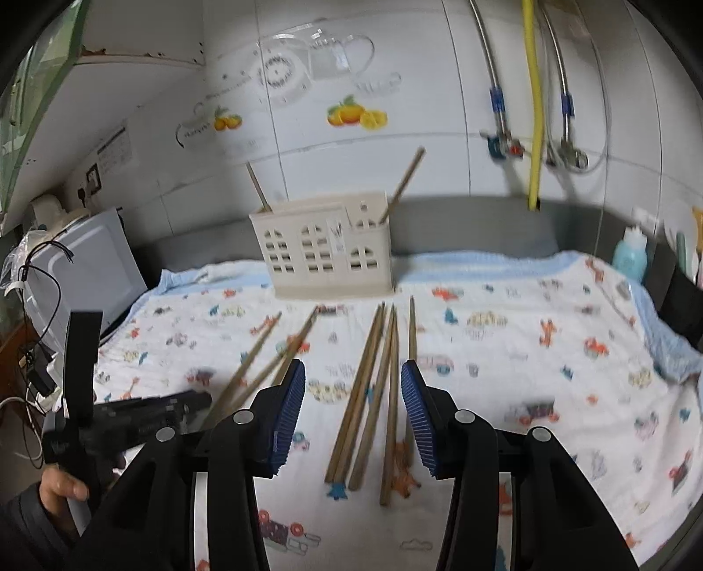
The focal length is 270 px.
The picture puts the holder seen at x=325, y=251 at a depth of 36.4 centimeters.
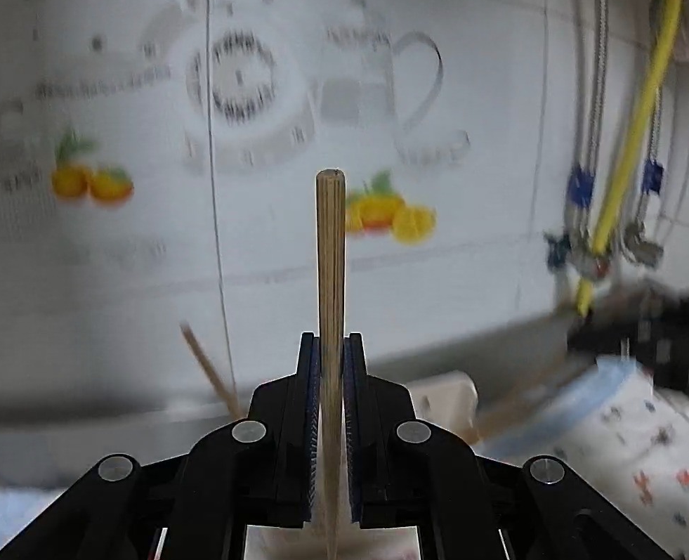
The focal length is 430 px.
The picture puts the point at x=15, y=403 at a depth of 31.6 centimeters.
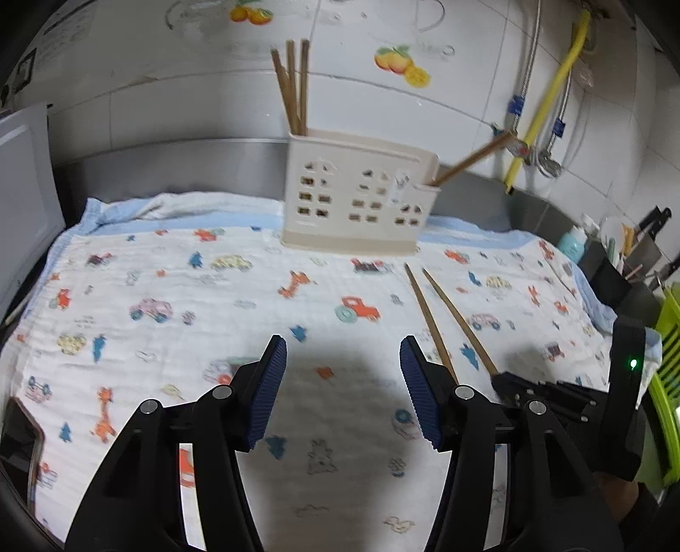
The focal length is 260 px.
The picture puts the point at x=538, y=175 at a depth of 48.0 centimeters.
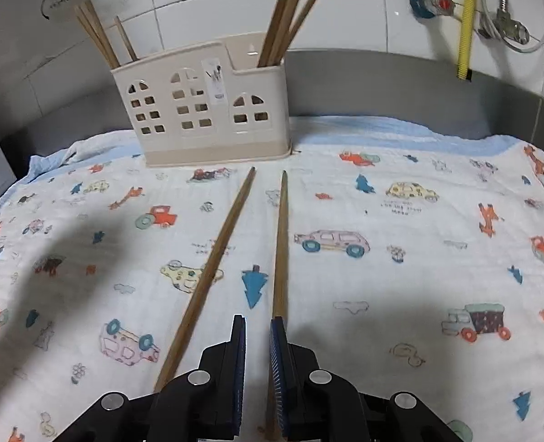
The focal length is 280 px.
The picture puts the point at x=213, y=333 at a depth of 15.6 centimeters.
